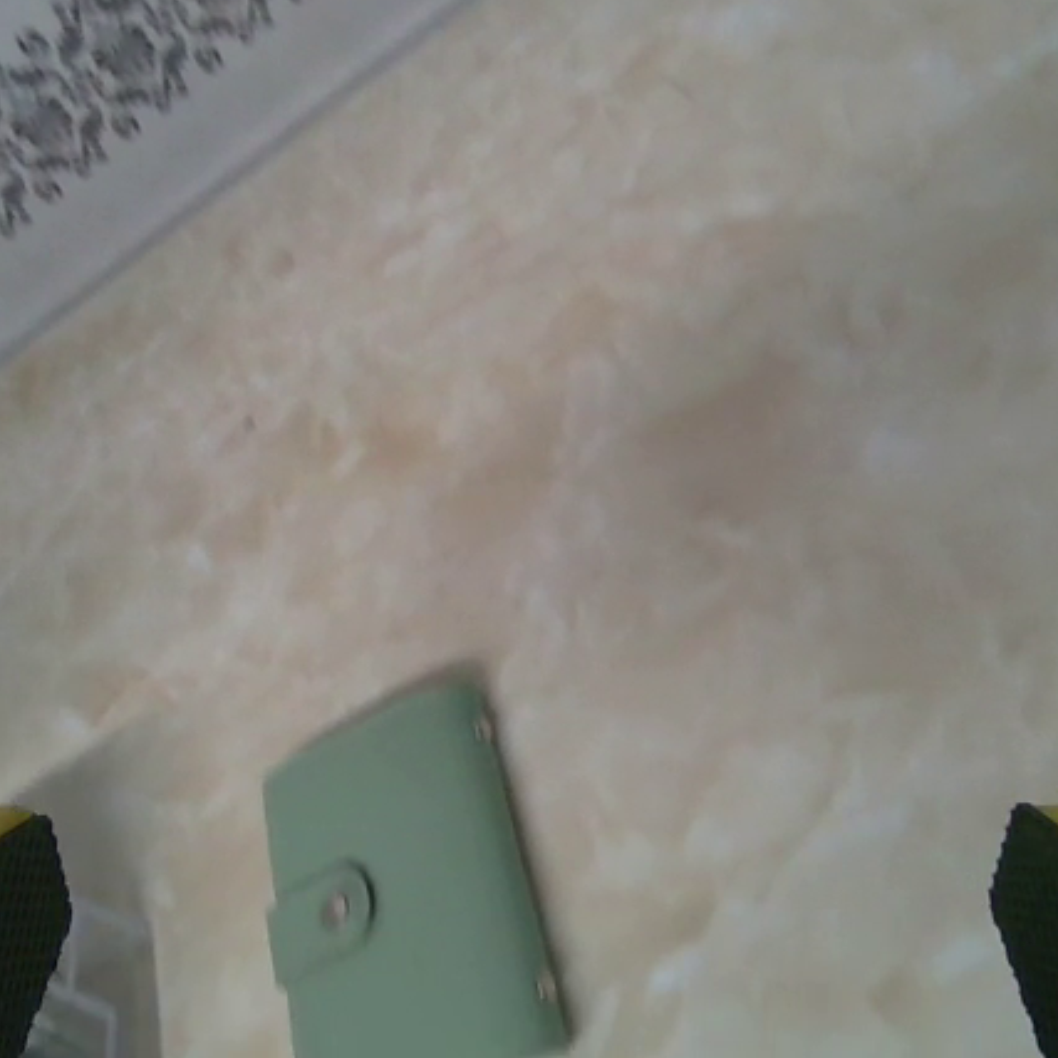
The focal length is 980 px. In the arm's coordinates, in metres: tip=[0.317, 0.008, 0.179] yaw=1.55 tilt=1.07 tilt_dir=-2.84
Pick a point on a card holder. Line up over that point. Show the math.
Card holder: at (407, 885)
Going straight down, the gripper lands at: (904, 962)
Gap right in the image ≈ -0.125 m
Gap up in the image ≈ 0.024 m
Image right, in the arm's axes = (cos(yaw), sin(yaw)) = (cos(1.55), sin(1.55)) = (0.021, 1.000)
Image up, in the arm's axes = (-sin(yaw), cos(yaw)) = (-1.000, 0.021)
Move = gap right × image right + gap up × image up = -0.125 × (0.021, 1.000) + 0.024 × (-1.000, 0.021) = (-0.027, -0.124) m
New position = tip + move = (0.317, 0.008) + (-0.027, -0.124) = (0.290, -0.116) m
Distance to move = √((-0.027)² + (-0.124)²) = 0.127 m
Already lined up (within 0.02 m)? 0.127 ≥ 0.02, so no
